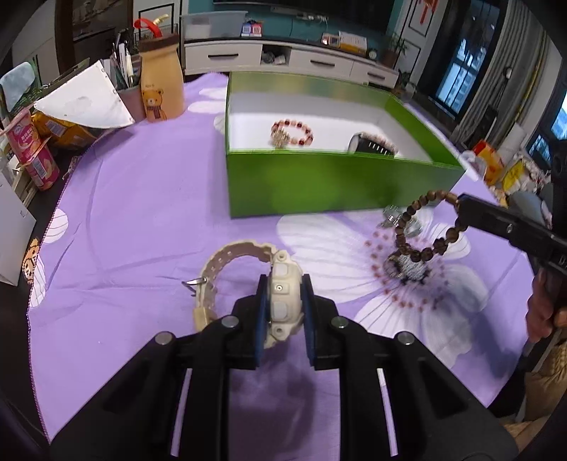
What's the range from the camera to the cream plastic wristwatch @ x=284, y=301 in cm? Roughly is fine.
That's 10 cm.
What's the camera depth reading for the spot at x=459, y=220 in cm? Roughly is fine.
Roughly 11 cm from the viewpoint.
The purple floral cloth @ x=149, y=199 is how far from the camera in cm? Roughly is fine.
Close to 19 cm.
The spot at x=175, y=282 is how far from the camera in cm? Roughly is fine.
Approximately 15 cm.
